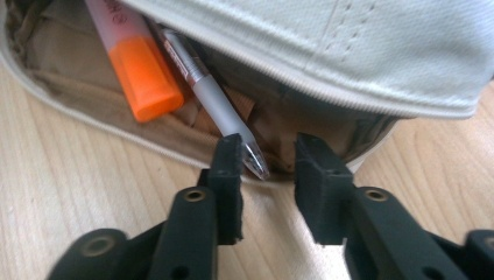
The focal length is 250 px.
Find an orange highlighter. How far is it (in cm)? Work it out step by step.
Pixel: (149, 85)
Edges: (112, 62), (155, 44)
Apparent span = sqrt((155 - 112)^2 + (62 - 44)^2) = 47 px
Real span: about 2.3 cm
Distance = focal length * real span / apparent span = 250 * 2.3 / 47 = 12.2 cm
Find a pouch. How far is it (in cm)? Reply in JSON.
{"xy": [330, 68], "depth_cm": 7.1}
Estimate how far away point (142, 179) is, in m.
0.127
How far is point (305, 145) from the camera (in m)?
0.090
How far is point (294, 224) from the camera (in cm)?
11.9
